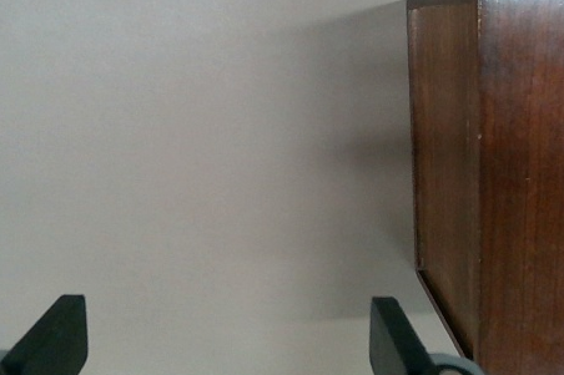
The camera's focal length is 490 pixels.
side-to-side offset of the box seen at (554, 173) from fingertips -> Close to 24.2 cm to the right.
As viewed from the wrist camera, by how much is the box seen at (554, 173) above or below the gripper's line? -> Looks like 1.7 cm up.
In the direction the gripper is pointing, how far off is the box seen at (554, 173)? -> 21.4 cm or so.
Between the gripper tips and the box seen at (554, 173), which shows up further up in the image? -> In the image, the box seen at (554, 173) appears further up.
